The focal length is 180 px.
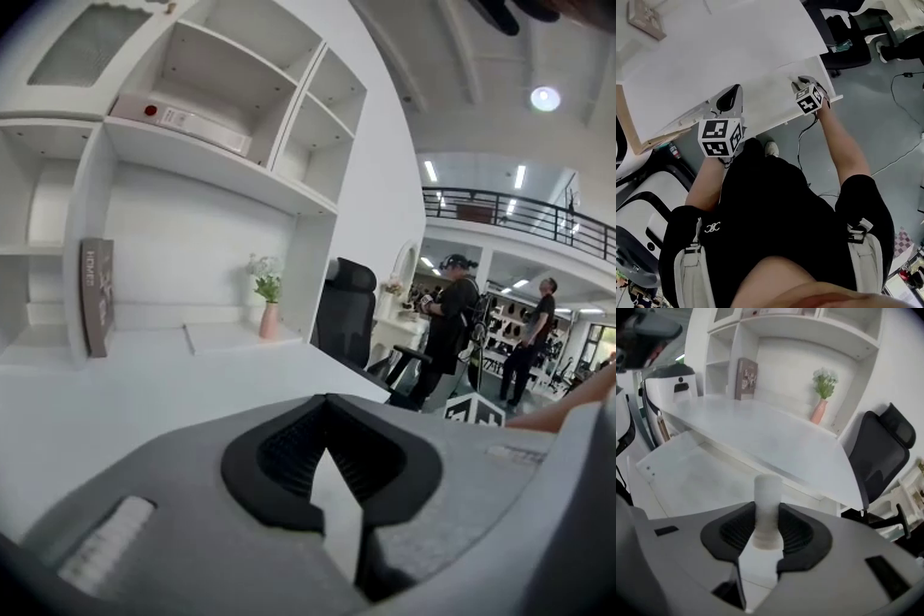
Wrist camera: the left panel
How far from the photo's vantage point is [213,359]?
473mm

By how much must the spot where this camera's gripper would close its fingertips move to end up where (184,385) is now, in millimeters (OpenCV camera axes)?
(-297, 118, 243)

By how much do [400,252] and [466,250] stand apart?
3.12 metres

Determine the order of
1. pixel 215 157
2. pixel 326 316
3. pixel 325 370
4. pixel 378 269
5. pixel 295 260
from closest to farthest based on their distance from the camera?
pixel 215 157 → pixel 325 370 → pixel 295 260 → pixel 326 316 → pixel 378 269

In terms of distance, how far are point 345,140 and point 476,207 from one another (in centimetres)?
436.7

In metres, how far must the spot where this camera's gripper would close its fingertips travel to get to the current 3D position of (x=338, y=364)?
0.53

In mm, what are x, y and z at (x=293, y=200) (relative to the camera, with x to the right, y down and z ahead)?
(-53, -367, 568)

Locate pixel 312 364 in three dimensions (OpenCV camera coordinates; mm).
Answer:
(12, 184, 582)

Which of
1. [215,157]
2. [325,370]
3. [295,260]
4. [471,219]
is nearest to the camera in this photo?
[215,157]

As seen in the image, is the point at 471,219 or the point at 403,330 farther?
the point at 471,219

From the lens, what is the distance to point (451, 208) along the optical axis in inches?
123.05

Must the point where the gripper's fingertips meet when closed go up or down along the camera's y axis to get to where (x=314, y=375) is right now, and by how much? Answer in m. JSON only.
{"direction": "down", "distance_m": 0.146}

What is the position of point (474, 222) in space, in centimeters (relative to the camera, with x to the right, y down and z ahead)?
(351.9, -187.4, 272.1)

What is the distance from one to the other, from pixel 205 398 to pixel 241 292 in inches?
19.01

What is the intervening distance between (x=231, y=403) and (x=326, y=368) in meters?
0.31

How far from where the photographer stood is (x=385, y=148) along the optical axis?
1007 mm

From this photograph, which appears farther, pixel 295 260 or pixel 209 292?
pixel 295 260

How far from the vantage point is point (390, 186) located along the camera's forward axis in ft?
3.92

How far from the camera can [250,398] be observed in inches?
14.68

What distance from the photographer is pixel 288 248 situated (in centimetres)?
81.6

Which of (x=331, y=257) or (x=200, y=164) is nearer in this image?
(x=200, y=164)

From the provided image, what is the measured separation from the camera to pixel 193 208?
51.9 centimetres

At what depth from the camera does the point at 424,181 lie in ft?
15.07

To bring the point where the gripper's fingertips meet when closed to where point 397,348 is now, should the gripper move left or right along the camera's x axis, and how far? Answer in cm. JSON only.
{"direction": "right", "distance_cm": 54.1}

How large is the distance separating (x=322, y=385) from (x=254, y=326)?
1.280ft

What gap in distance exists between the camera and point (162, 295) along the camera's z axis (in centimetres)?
54.4

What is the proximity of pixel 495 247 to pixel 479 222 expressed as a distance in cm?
73.2
